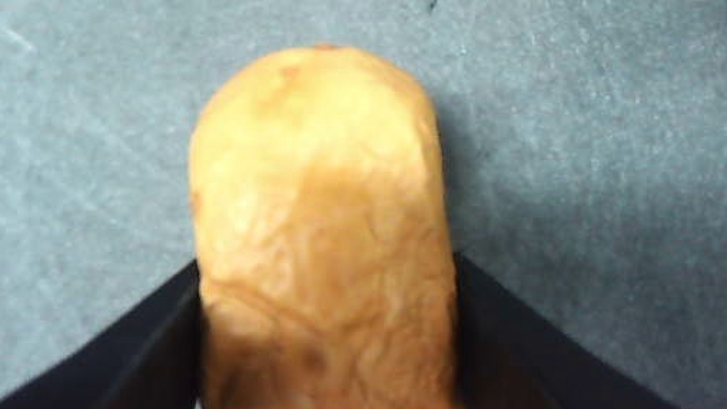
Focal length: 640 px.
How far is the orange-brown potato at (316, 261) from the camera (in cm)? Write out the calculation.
Physical span ≈ 4.0 cm
Opposite edges: (199, 269), (451, 253)
Span in the image = √((451 - 199)² + (269 - 253)²) = 253 px
Depth = focal length × physical span / span in the image = 640 × 4.0 / 253 = 10.1 cm
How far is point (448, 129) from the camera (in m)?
0.156
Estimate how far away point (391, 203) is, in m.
0.098
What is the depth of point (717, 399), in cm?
15.3
